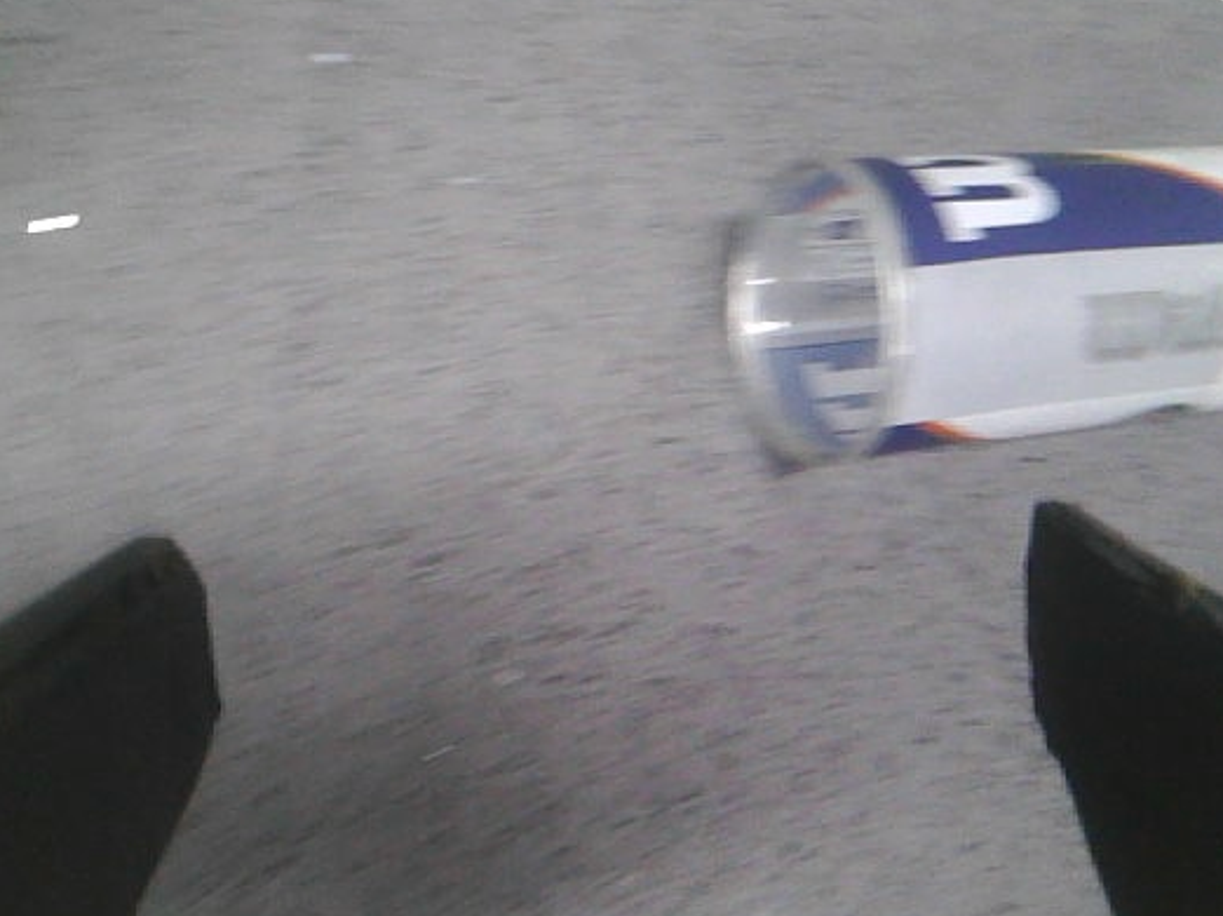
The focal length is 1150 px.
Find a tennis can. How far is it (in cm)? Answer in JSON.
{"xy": [921, 301], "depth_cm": 25.1}
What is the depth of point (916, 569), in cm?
29.8
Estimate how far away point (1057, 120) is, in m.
0.382
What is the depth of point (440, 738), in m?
0.246
